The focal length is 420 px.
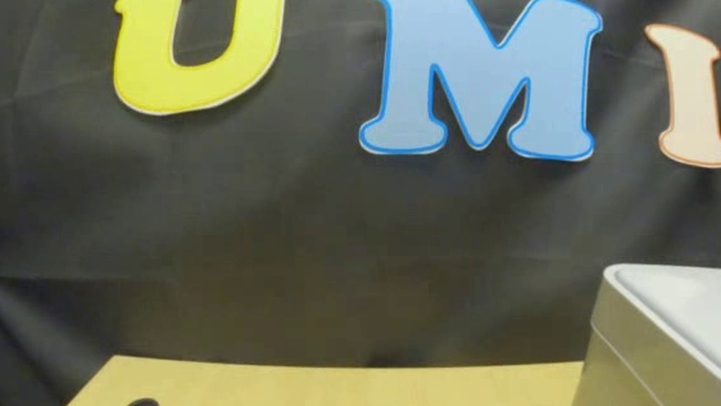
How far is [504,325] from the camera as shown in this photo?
761 millimetres

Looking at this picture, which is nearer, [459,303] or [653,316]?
[653,316]

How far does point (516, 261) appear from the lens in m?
0.745

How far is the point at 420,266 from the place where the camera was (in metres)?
0.748

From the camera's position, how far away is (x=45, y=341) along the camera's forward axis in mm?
766

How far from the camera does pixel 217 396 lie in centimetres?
69.8

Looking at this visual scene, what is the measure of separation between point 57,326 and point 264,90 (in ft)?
2.556

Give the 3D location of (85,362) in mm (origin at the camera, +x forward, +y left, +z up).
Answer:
(774, 690, -390)

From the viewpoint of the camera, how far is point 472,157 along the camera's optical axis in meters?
0.725

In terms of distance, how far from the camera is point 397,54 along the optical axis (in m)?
0.695

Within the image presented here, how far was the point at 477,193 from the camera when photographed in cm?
73.2

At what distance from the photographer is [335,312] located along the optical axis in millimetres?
759

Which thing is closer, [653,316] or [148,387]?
[653,316]

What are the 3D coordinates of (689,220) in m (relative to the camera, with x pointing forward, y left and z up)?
(0.723, -0.740, 0.006)

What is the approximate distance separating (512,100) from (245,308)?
67.1 centimetres

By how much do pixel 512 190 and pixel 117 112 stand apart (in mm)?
789

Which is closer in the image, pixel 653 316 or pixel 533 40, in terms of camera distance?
pixel 653 316

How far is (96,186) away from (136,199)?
0.108 meters

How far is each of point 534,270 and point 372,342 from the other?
0.362m

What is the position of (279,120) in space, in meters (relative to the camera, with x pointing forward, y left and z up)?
(0.720, 0.145, 0.173)

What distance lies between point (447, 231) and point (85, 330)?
845 millimetres
